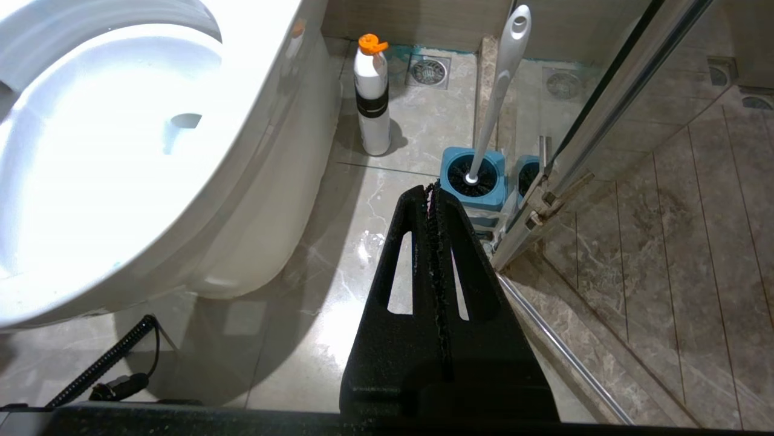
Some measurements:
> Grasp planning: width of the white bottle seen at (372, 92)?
2.2 inches
